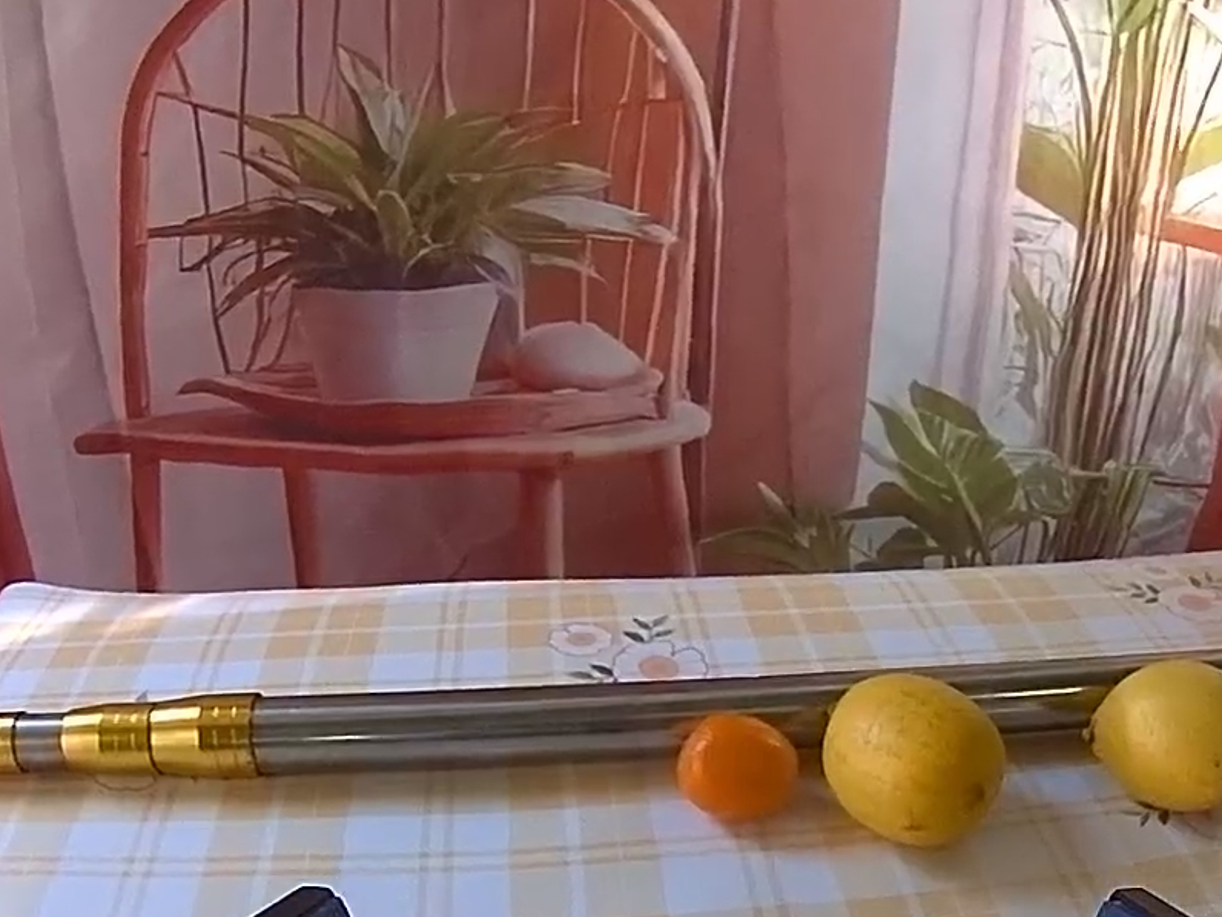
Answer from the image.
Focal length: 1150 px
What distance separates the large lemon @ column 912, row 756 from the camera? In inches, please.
Approximately 13.9 inches

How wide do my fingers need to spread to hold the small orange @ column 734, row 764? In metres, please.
Approximately 0.040 metres

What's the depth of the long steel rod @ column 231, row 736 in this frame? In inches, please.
Approximately 14.9 inches

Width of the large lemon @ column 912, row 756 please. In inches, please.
Approximately 2.3 inches

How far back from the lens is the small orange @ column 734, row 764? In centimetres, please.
Approximately 37.7 centimetres

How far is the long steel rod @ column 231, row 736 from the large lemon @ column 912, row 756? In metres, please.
Approximately 0.233 metres

